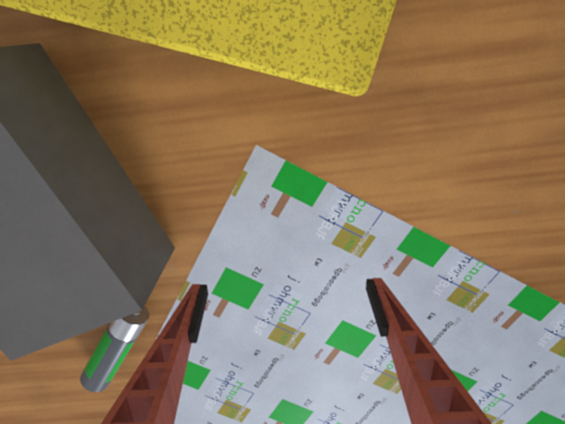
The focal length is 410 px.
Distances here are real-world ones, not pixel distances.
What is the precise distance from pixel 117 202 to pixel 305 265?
0.263 feet

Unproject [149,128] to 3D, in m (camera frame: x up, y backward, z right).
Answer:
(0.032, -0.156, -0.050)

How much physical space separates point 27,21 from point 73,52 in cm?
1.7

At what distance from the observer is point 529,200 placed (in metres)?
0.163

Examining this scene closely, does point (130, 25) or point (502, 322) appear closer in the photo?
point (130, 25)

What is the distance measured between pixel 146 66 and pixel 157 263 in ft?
0.239

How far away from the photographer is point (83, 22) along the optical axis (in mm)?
112

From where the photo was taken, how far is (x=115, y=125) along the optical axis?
15.6 centimetres

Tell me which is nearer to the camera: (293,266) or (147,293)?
(147,293)

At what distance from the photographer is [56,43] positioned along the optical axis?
0.144 m

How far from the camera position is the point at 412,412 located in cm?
10.0

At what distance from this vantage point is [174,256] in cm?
18.0

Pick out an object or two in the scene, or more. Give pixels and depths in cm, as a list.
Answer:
- block (64,215): 12.5 cm
- battery (112,351): 18.5 cm

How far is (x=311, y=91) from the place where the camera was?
14.8 cm

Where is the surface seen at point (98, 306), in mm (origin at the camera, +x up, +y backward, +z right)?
(-32, -140, -62)

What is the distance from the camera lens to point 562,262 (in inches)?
6.86

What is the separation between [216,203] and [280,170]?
0.030 m

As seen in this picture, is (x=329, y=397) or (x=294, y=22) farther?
(x=329, y=397)
